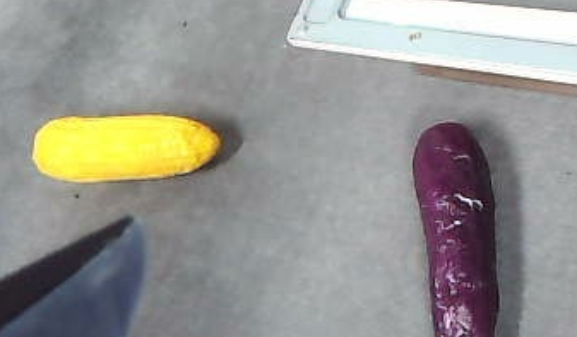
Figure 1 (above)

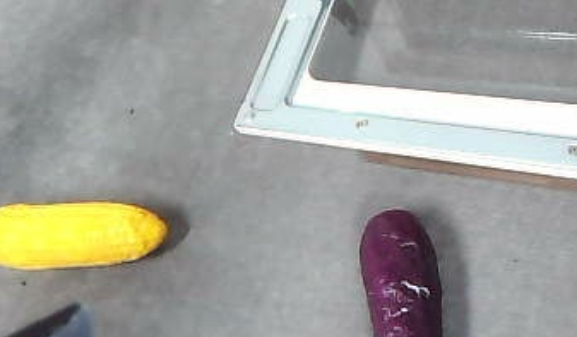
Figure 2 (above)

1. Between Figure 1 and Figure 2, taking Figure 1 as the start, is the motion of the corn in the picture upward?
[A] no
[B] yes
[A]
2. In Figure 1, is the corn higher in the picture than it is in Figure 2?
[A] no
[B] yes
[B]
